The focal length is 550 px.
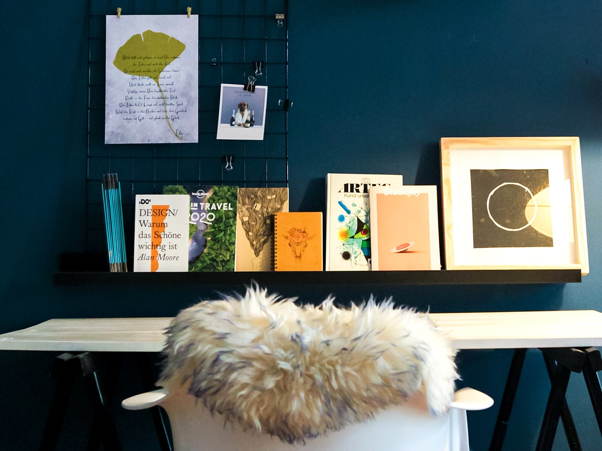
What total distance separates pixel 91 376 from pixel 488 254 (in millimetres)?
1288

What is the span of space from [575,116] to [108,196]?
1.64 m

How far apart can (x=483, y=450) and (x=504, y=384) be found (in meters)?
0.24

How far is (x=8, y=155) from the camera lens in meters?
1.96

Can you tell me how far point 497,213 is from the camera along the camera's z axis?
73.5 inches

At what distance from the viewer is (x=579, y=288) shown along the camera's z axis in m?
1.89

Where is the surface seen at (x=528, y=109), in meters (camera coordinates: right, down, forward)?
(0.82, -0.42, 1.93)

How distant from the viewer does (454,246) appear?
1.85 m

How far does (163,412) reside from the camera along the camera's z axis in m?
1.85

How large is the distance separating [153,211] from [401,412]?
122 cm

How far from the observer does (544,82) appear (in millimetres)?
1933

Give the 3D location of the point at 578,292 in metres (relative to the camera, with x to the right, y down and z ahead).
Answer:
(0.98, 0.24, 1.89)

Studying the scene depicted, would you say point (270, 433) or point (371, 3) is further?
point (371, 3)

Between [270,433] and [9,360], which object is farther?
[9,360]

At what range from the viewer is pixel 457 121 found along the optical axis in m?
1.94

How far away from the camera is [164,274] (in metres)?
1.77

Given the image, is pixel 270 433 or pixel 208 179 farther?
pixel 208 179

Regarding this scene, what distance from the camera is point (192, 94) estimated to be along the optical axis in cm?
193

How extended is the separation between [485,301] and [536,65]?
2.85 feet

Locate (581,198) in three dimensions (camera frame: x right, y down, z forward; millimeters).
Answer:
(972, -94, 1854)

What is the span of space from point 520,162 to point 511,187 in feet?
0.31
